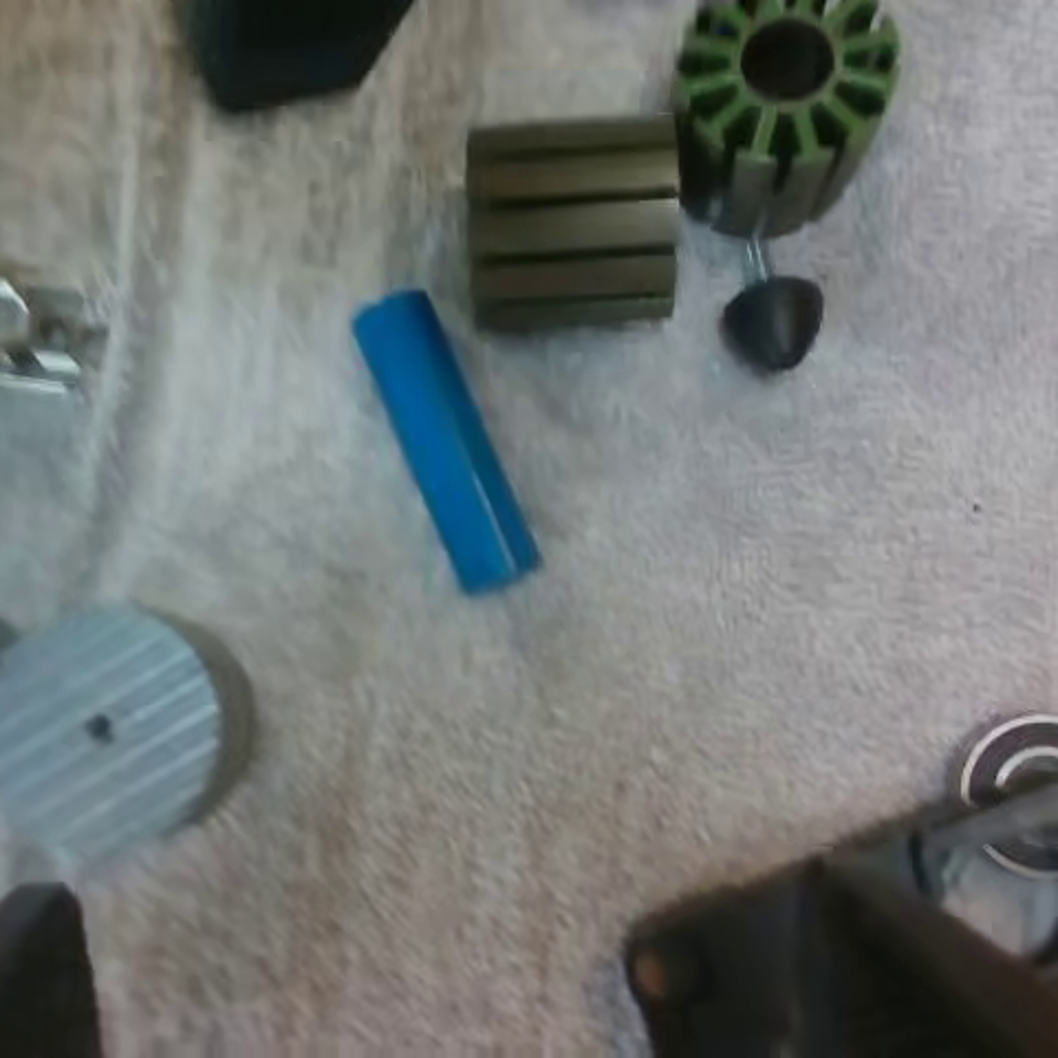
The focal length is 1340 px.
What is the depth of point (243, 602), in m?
0.291
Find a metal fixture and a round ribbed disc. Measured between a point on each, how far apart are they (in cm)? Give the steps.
Metal fixture: pixel (574, 199), depth ≈ 25.4 cm
Round ribbed disc: pixel (100, 737), depth ≈ 26.4 cm
Offset in the image plane ≈ 13.8 cm
Depth offset = 26.4 − 25.4 = 1.0 cm
Straight-line distance = √(offset in the image plane² + depth offset²) = √(13.8² + 1.0²) = 13.8 cm
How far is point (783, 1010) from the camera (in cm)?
25.4
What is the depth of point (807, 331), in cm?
26.9
